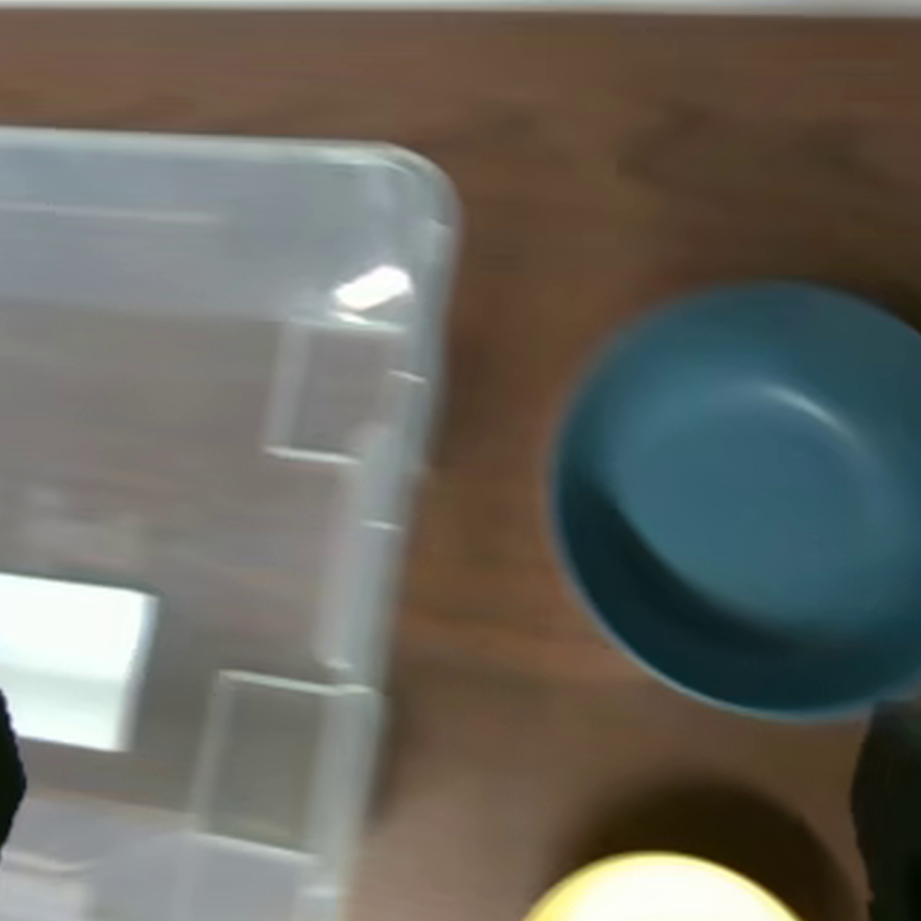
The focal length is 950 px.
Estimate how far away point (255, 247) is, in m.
0.415
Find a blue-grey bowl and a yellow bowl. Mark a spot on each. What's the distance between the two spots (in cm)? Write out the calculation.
Blue-grey bowl: pixel (785, 498), depth ≈ 41.3 cm
Yellow bowl: pixel (647, 904), depth ≈ 35.7 cm
Gap in the image plane ≈ 16.6 cm
Depth gap = 41.3 - 35.7 = 5.6 cm
Distance = √(gap in the image plane² + depth gap²) = √(16.6² + 5.6²) = 17.5 cm
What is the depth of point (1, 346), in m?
0.496
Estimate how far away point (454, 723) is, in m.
0.407
